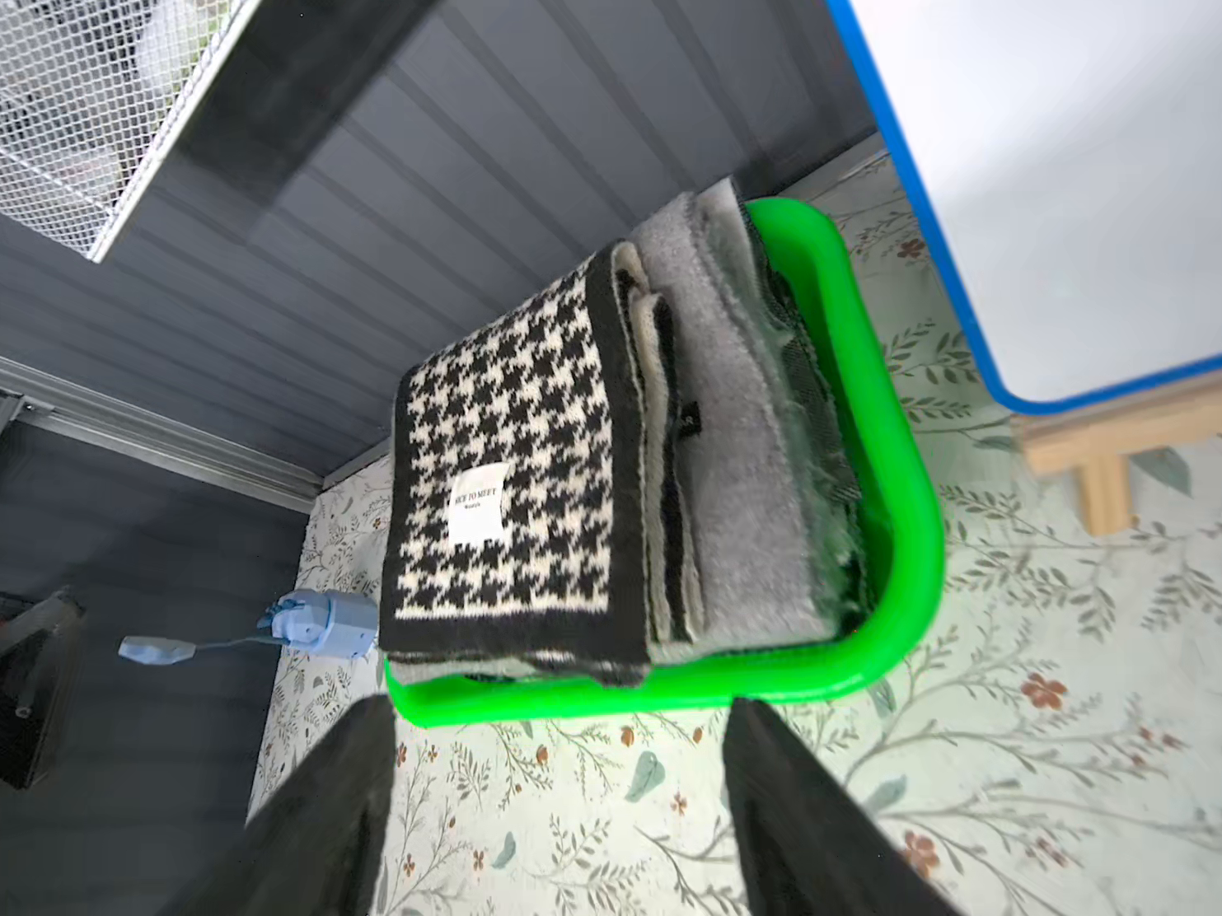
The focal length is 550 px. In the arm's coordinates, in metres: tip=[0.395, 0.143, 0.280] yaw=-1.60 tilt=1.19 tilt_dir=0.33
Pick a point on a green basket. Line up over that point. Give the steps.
Green basket: pixel (902, 483)
Where the gripper would land: (942, 790)
Error right in the picture ≈ 0.039 m (measured in the arm's xy plane; from this camera angle, the point appears left of the landing spot)
Error up in the picture ≈ 0.099 m
Picture right, in the arm's axes = (cos(yaw), sin(yaw)) = (cos(-1.60), sin(-1.60)) = (-0.029, -1.000)
Picture up, in the arm's axes = (-sin(yaw), cos(yaw)) = (1.000, -0.029)
Move = error right × picture right + error up × picture up = 0.039 × (-0.029, -1.000) + 0.099 × (1.000, -0.029) = (0.098, -0.042) m
Goal = tip + move = (0.395, 0.143) + (0.098, -0.042) = (0.493, 0.101) m
Length of the move = √(0.098² + (-0.042)²) = 0.107 m
Lined up before moving (within 0.02 m)? 0.107 ≥ 0.02, so no
